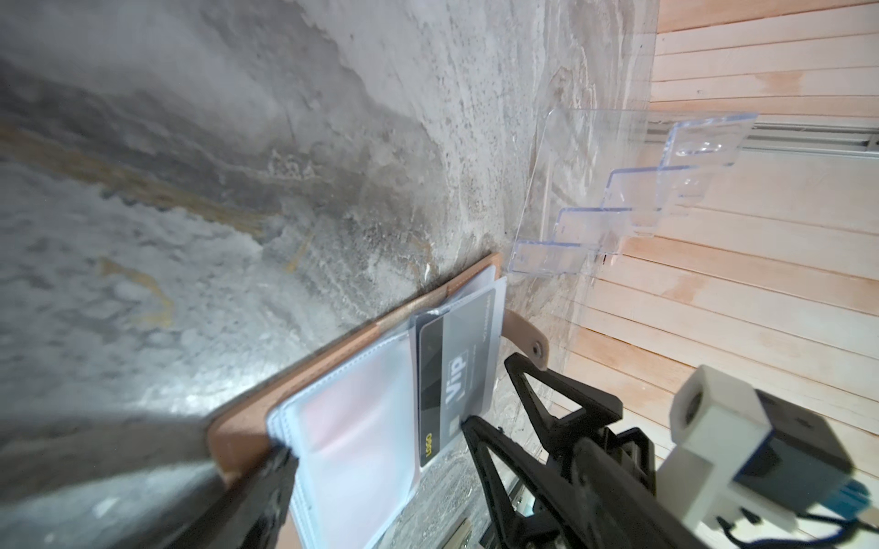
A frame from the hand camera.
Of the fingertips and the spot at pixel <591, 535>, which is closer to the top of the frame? the fingertips
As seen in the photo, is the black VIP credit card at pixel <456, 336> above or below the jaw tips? above
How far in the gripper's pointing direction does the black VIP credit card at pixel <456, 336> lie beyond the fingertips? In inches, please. ~2.7 inches
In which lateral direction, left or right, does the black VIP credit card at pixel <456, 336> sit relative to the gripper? right
